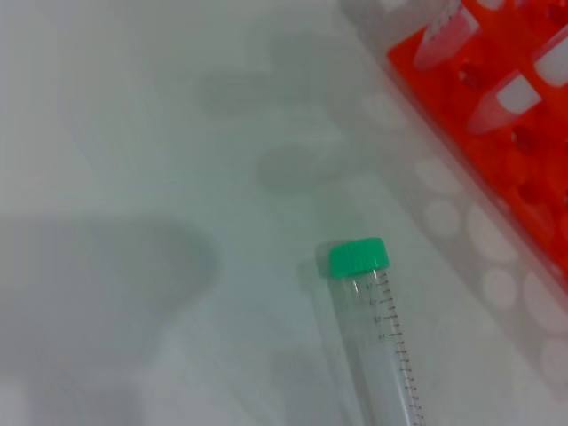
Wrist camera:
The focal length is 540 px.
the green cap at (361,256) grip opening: 1 cm
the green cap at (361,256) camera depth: 18 cm
